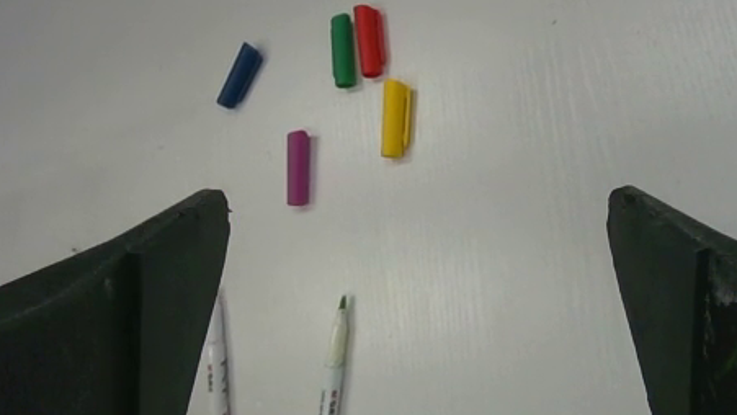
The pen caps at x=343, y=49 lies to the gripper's left.
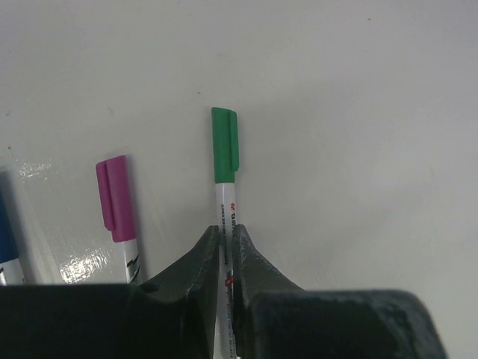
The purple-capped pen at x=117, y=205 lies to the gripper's left.
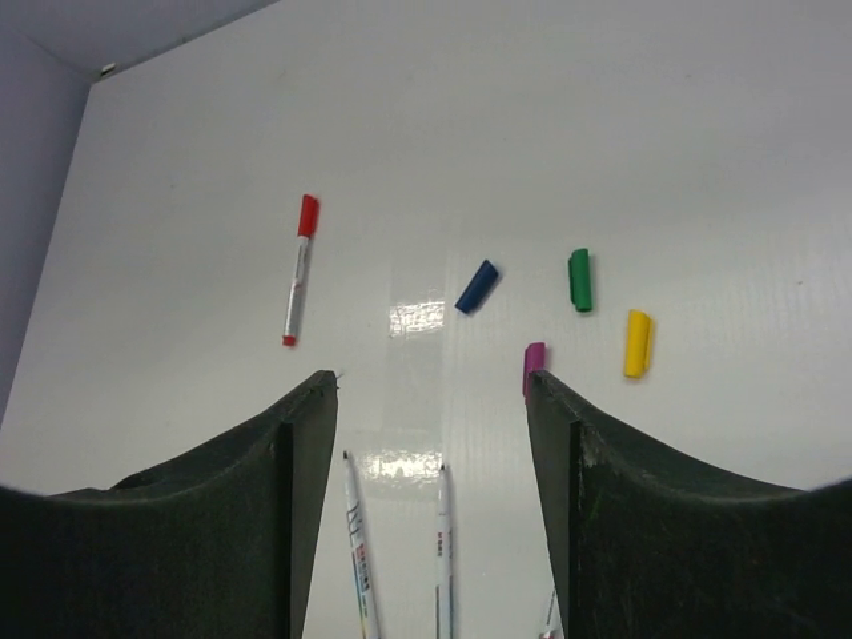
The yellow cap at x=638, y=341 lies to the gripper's right.
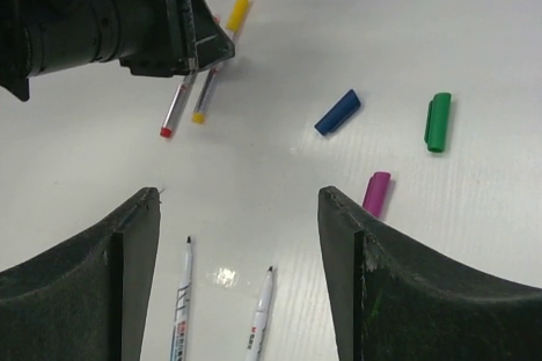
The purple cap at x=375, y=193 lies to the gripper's right.
